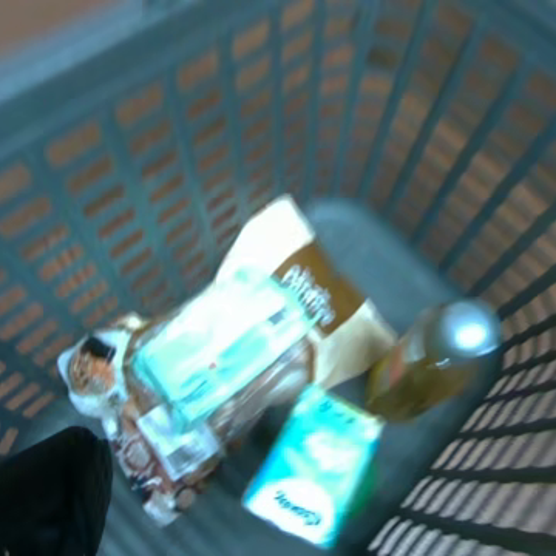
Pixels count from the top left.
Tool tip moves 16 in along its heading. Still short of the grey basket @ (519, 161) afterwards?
No.
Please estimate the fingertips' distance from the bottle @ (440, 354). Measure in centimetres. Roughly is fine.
18
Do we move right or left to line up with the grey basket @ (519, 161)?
right
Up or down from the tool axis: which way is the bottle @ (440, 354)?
down
